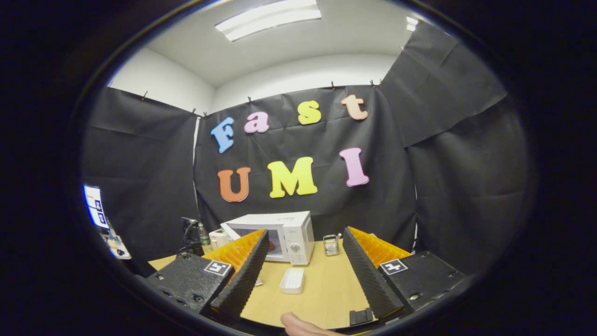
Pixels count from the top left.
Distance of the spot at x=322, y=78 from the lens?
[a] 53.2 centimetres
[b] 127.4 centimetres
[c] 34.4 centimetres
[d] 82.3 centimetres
[b]
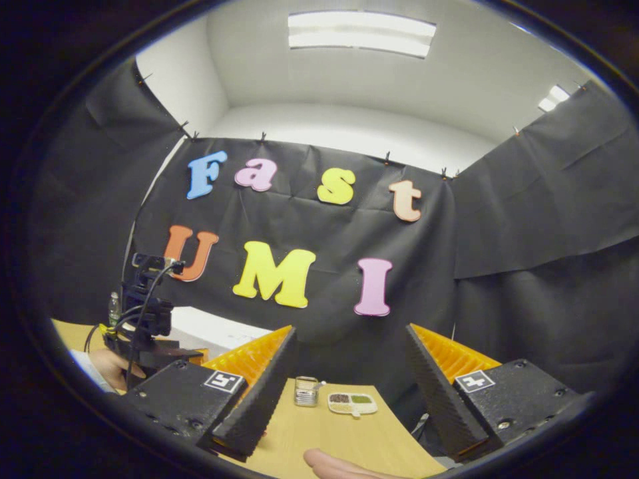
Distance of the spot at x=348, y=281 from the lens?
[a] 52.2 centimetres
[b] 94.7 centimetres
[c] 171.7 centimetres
[b]
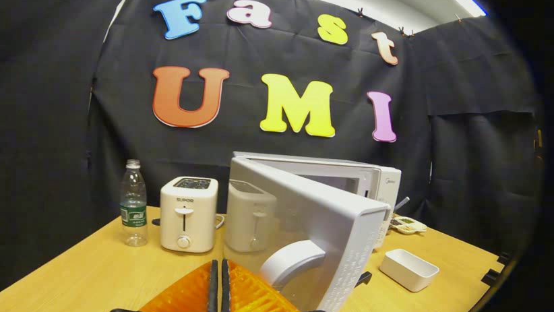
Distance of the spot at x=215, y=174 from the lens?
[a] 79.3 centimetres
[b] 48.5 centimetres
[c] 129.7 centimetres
[a]
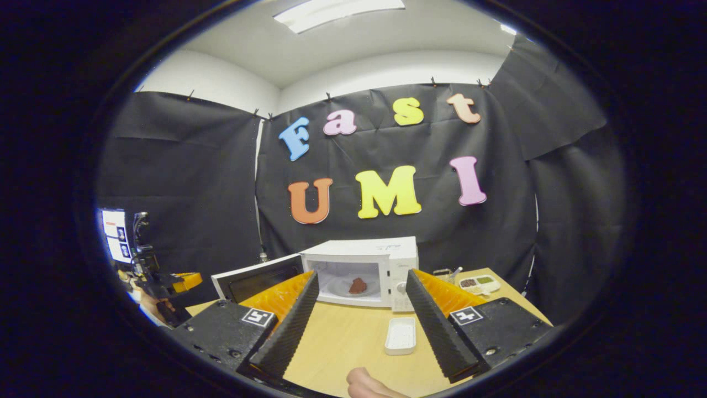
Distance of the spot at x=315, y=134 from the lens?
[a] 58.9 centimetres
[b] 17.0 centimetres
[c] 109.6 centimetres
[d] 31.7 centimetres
[c]
